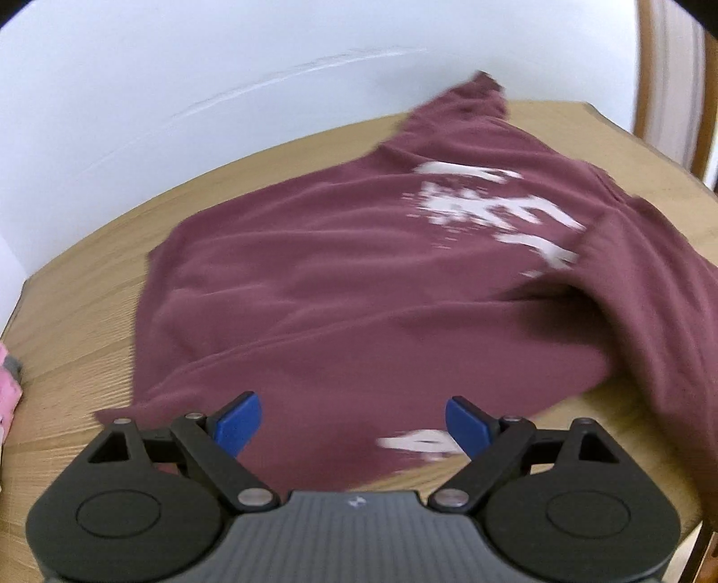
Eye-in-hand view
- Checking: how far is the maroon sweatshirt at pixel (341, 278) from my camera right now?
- 0.321 m
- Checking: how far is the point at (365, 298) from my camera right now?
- 0.303 m
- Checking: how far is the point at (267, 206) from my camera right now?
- 0.461 m
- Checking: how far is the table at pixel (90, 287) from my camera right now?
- 0.470 m
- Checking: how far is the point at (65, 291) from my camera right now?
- 0.498 m
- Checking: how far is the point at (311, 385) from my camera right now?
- 0.257 m
